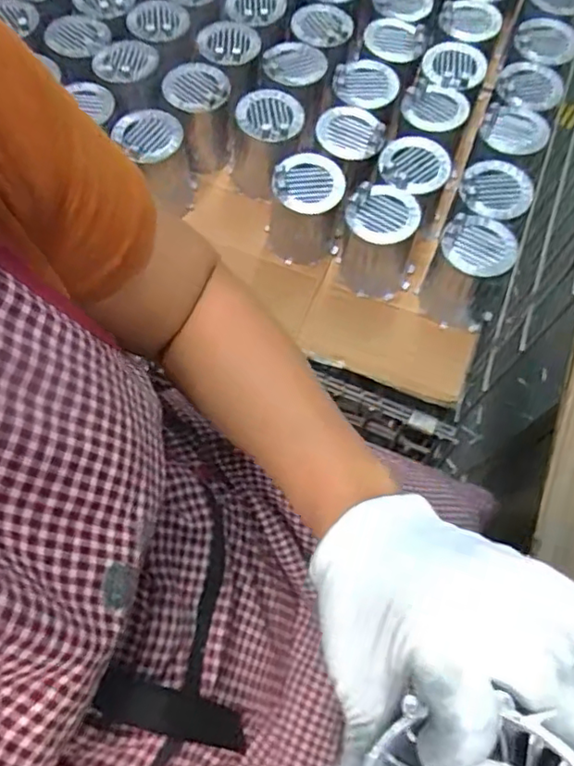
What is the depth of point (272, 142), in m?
0.79
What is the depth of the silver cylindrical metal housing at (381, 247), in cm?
75.8
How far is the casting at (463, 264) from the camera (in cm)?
74.2
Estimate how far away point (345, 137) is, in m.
0.77
